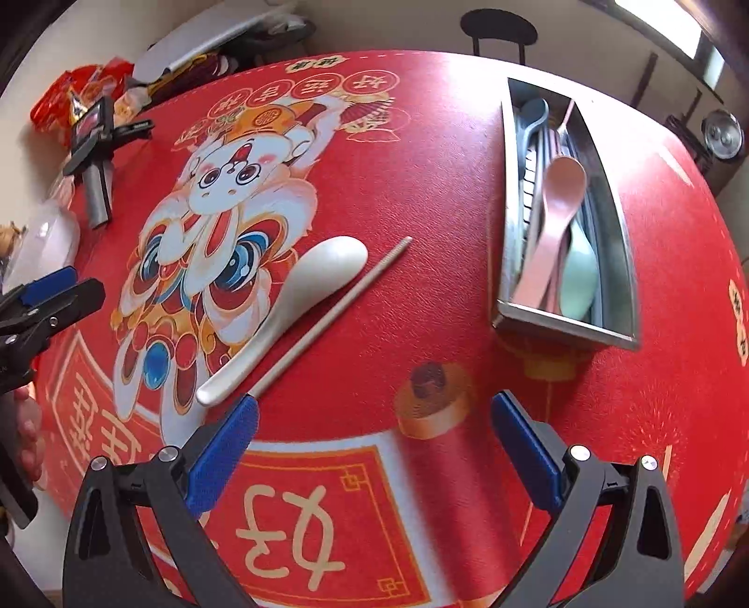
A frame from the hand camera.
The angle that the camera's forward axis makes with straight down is 22 degrees.
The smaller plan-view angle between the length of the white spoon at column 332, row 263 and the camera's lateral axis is 44 degrees.
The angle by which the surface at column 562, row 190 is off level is 13 degrees.
